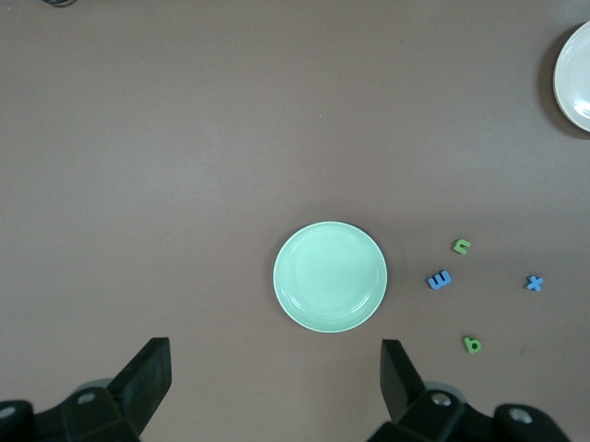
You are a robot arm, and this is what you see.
[INFO] lens-to-surface at 453,164 distance: 633 millimeters.
[INFO] camera-to-surface at 390,390 distance: 138 millimeters.
[INFO] camera range to the surface at 556,112: 621 millimeters.
[INFO] depth reading for the surface at 144,303: 667 millimeters.
[INFO] point-to-point distance the surface at 430,116–the surface at 453,164: 94 millimeters.
